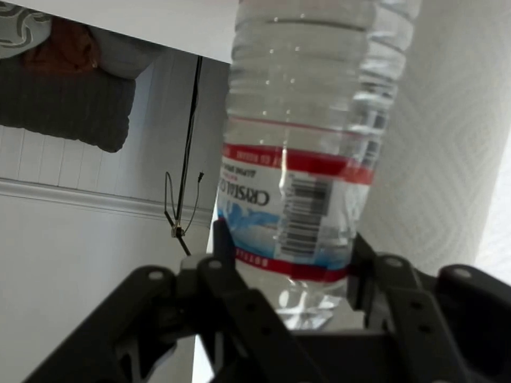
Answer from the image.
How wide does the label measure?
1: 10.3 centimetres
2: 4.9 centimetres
2: 4.9 centimetres
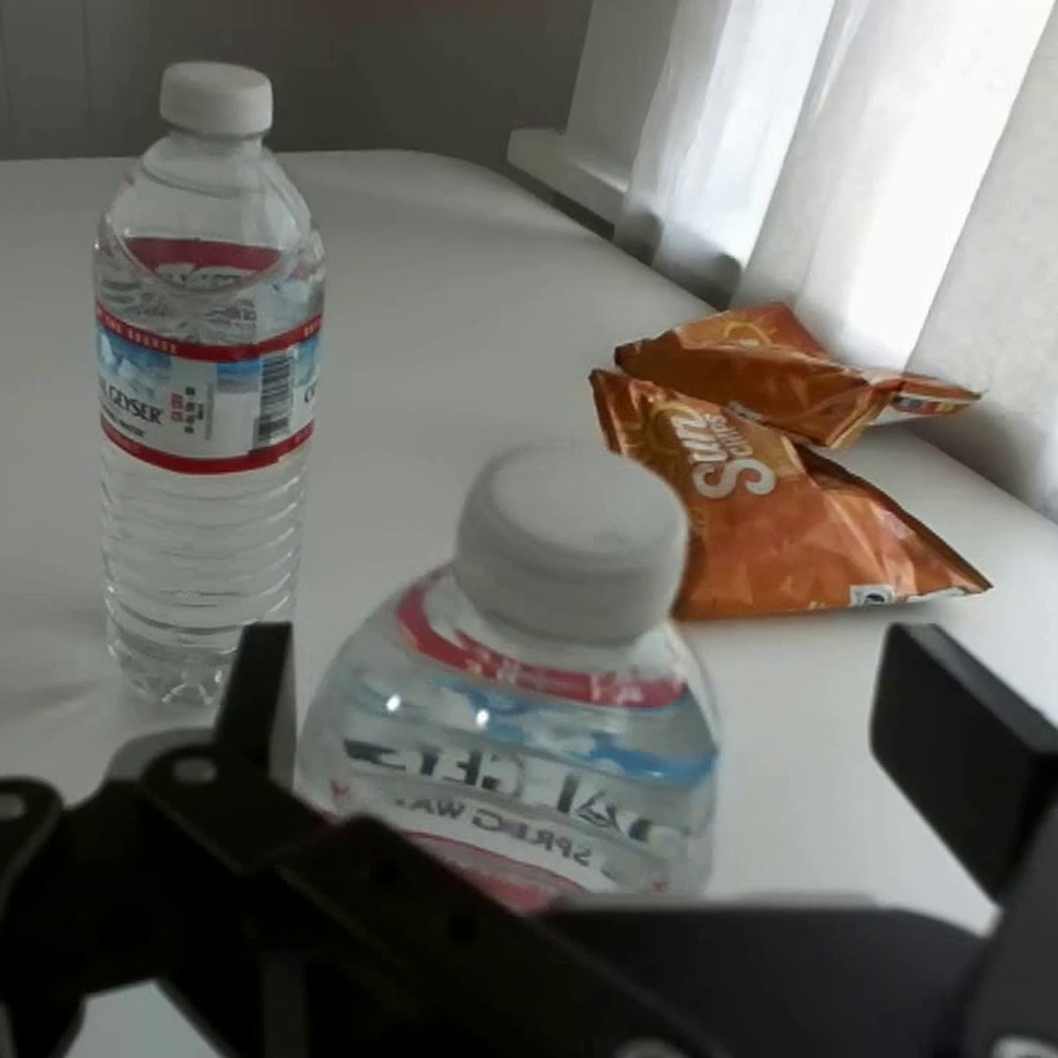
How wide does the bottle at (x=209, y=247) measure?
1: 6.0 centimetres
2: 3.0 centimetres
1: 6.0 centimetres
